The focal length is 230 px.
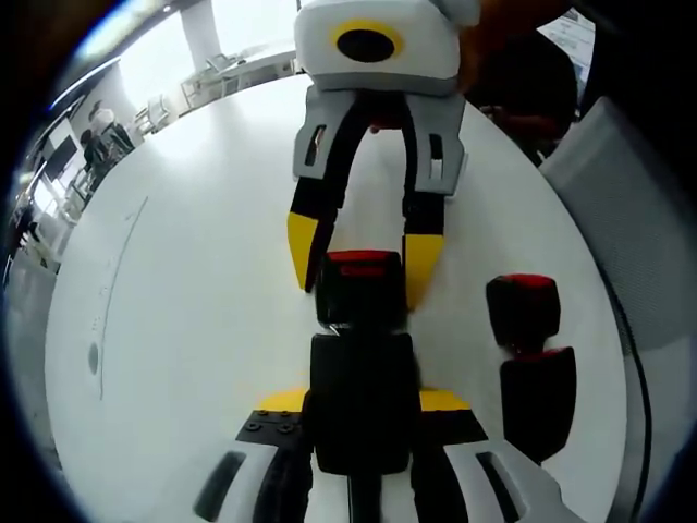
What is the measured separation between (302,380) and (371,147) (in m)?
0.230

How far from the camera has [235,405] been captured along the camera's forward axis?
119 mm

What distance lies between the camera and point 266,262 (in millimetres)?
164

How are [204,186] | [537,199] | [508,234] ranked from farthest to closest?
[204,186]
[537,199]
[508,234]

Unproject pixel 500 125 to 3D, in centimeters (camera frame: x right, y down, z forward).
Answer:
(38.0, -41.2, 43.3)

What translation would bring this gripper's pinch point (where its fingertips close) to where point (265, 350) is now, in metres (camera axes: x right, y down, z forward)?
(-0.065, -0.012, 0.020)

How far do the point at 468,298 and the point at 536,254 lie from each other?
9.0cm

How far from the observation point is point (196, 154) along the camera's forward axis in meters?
0.256

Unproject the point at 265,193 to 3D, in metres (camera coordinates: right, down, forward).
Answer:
(-0.090, -0.081, 0.196)

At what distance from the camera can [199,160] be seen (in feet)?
0.800

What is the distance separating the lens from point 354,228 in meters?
0.174

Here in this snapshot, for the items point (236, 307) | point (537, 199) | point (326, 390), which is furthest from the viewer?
point (537, 199)

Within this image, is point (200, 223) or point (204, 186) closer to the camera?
point (200, 223)

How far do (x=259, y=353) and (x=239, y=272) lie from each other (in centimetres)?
6.5

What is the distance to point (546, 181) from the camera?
20.8 cm

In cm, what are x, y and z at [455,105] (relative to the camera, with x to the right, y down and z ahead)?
(5.5, -9.9, 9.6)

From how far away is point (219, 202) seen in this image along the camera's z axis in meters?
0.197

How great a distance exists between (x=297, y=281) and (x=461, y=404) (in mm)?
125

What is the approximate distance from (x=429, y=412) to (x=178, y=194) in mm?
336

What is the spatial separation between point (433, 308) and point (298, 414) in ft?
0.343

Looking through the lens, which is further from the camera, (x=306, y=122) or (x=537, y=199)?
(x=537, y=199)

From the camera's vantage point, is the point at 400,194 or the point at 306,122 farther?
the point at 400,194

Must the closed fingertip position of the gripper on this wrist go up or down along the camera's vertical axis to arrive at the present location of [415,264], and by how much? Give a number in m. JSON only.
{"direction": "up", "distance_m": 0.066}

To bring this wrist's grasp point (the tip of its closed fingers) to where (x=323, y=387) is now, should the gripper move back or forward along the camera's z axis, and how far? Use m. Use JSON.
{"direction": "back", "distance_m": 0.021}

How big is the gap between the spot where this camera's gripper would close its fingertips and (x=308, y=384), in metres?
0.036

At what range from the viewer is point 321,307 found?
0.412 feet

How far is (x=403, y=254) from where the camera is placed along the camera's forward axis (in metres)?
0.130
